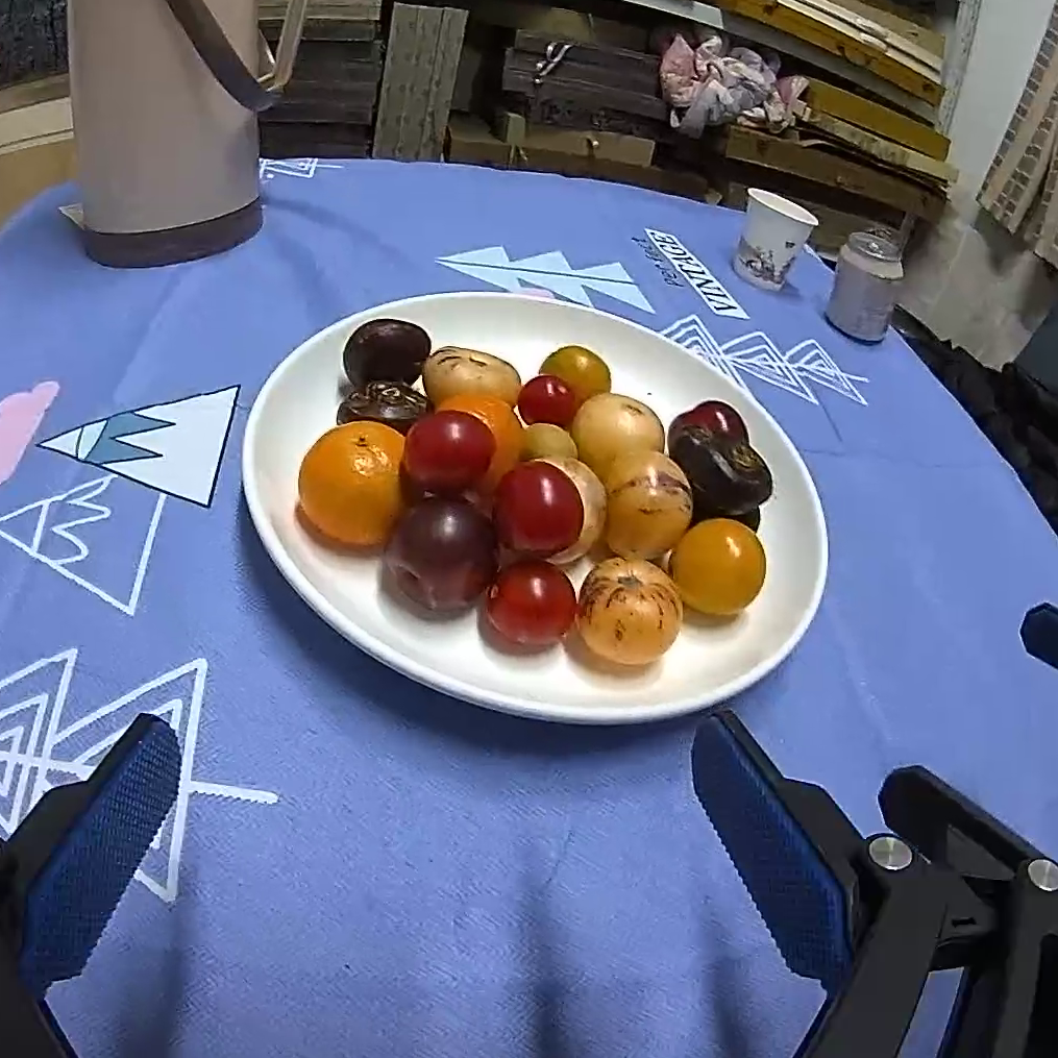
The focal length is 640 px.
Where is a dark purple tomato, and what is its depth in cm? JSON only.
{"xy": [443, 545], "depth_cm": 21.4}
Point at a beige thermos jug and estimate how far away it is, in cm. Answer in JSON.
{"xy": [171, 84], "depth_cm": 33.5}
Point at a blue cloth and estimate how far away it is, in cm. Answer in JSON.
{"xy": [414, 936], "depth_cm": 16.5}
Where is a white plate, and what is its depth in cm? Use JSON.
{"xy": [709, 663], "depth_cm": 22.4}
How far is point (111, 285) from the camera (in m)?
0.408
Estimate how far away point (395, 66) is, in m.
1.122
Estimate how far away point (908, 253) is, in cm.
135.6
